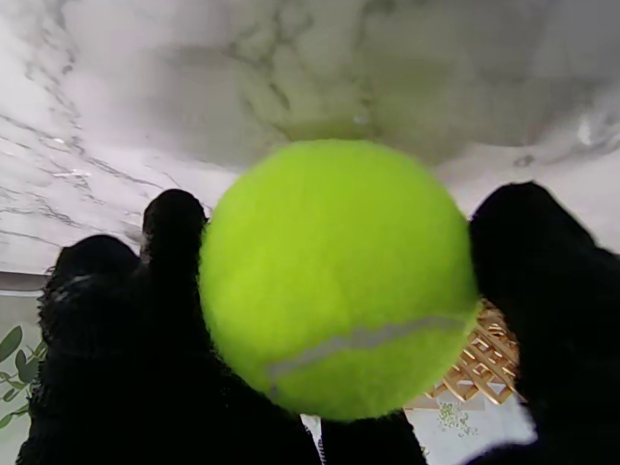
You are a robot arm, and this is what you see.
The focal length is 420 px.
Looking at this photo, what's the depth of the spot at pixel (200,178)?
0.142 m
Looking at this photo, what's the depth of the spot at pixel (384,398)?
0.083 m
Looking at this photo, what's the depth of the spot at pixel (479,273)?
0.083 m
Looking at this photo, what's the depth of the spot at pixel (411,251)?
0.078 m
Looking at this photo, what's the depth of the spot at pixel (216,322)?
0.082 m
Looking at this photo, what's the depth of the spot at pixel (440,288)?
0.079 m
